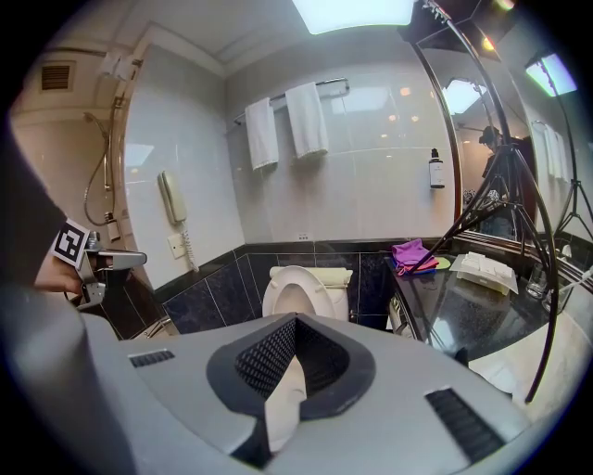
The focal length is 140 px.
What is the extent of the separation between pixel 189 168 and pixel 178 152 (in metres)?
0.091

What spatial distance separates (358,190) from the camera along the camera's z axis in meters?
0.575

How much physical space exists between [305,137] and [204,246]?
2.205 feet

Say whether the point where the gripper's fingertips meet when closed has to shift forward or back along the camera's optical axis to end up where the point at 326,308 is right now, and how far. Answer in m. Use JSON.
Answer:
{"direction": "forward", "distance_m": 0.437}

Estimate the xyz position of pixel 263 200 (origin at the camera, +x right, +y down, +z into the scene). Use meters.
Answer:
(-0.187, -0.225, 0.749)

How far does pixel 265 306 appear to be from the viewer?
648 mm

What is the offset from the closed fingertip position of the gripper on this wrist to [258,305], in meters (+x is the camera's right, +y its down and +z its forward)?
(-0.284, 0.436, 0.883)

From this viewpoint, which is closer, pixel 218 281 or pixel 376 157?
pixel 376 157

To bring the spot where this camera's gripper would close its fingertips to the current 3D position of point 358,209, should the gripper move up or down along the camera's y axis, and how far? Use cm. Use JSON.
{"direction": "up", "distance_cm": 19.9}

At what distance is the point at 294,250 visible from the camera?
77.3cm

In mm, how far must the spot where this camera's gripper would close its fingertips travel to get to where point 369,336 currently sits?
63

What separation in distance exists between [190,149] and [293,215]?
62.0 centimetres

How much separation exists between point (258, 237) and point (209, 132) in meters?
0.686

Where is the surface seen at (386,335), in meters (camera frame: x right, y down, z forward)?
(0.051, 0.053, 0.062)

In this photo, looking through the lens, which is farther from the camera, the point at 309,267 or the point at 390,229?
the point at 309,267

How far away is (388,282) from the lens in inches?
23.29

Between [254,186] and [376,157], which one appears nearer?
[376,157]

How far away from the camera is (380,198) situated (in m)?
0.551

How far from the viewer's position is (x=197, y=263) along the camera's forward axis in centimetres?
57.3

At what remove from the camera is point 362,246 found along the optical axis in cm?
63.7

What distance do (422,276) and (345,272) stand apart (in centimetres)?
33.2

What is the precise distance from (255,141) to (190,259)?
60.2 cm

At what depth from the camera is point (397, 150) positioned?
46.1cm

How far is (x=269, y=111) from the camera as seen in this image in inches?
20.20

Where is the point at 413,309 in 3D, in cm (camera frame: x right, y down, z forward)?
(32.2, 18.8, 29.8)
